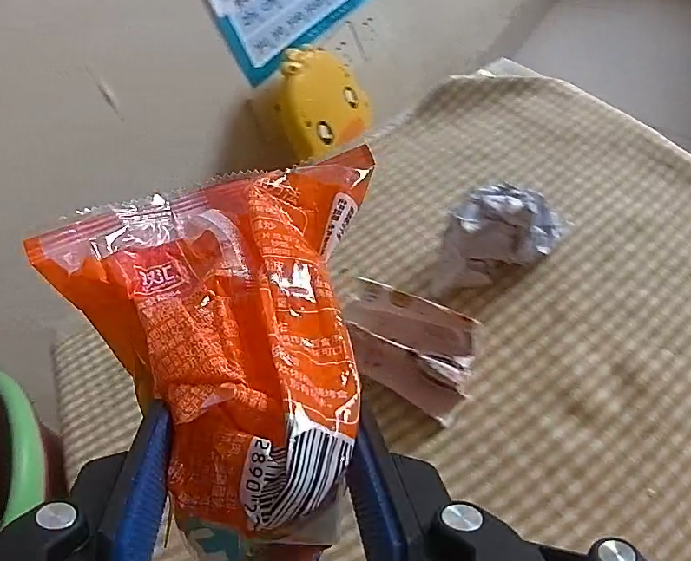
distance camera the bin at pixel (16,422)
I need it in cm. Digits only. 33.3
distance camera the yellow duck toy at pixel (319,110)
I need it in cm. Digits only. 75.9
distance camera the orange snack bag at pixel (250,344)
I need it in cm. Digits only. 10.5
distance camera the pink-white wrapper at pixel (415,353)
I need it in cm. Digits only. 29.6
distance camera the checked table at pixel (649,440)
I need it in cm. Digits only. 24.9
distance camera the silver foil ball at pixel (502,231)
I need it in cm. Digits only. 31.6
